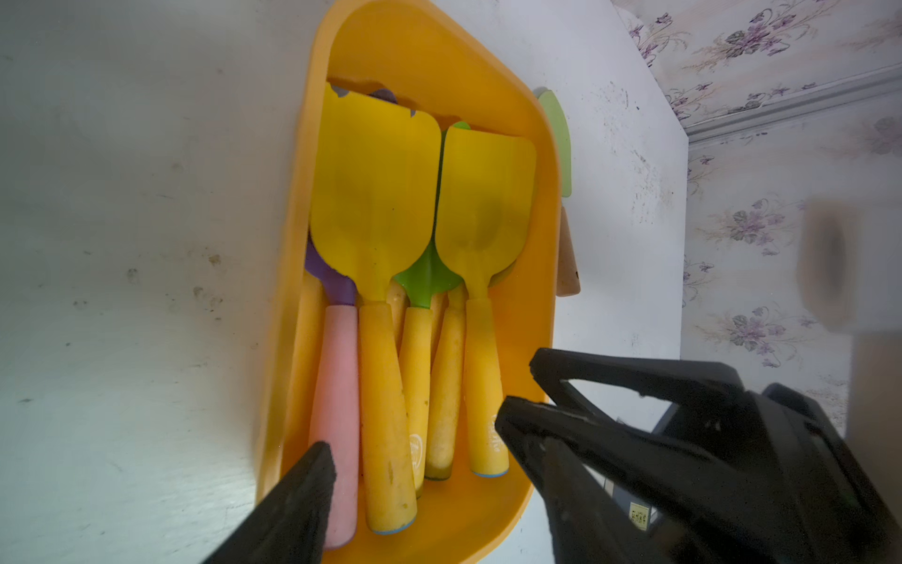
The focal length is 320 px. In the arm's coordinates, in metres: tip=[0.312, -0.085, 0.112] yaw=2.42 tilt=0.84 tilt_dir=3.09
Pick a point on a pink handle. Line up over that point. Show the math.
Pink handle: at (337, 391)
Where the gripper would land: (337, 388)
Error right in the image ≈ 0.000 m
Error up in the image ≈ -0.001 m
Image right, in the arm's axes = (cos(yaw), sin(yaw)) = (cos(2.42), sin(2.42)) = (-0.751, 0.661)
Image up, in the arm's axes = (-sin(yaw), cos(yaw)) = (-0.661, -0.751)
Move = error right × image right + error up × image up = 0.000 × (-0.751, 0.661) + (-0.001) × (-0.661, -0.751) = (0.001, 0.001) m
Target = tip + move = (0.312, -0.085) + (0.001, 0.001) = (0.313, -0.084) m
Distance to move = √(0.001² + 0.001²) = 0.001 m
Lined up to begin with (within 0.02 m)? 0.001 < 0.02, so yes
